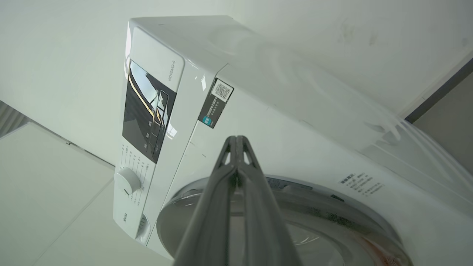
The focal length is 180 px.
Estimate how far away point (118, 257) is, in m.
1.081
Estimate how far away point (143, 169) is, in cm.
36.8
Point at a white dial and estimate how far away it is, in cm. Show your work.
Position in the image: (127, 181)
Opposite edges: (118, 170), (135, 190)
Size in pixels = √((135 − 118)² + (190 − 170)²) = 26 px
Physical size ≈ 5.3 cm
Depth = focal length × physical size / size in pixels = 180 × 5.3 / 26 = 36.7 cm
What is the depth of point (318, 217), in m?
0.234
